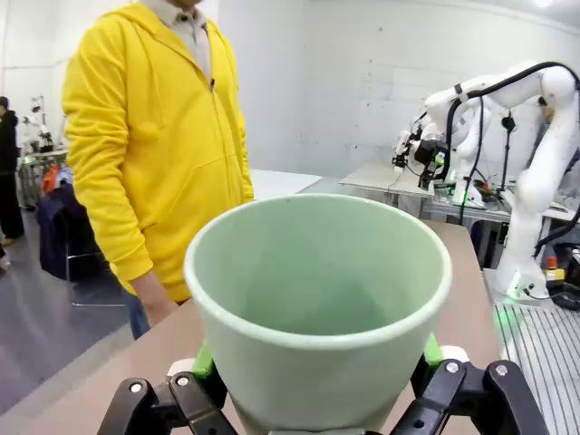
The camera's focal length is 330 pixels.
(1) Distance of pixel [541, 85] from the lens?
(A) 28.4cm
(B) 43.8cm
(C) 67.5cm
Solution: C
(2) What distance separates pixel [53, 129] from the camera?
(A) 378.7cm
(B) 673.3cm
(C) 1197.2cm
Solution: A
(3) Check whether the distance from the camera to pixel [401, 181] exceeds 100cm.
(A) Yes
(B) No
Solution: A
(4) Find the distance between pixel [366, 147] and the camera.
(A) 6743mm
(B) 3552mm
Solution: B
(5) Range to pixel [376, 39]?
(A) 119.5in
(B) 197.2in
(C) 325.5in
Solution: A
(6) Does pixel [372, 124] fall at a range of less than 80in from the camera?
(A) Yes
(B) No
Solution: B
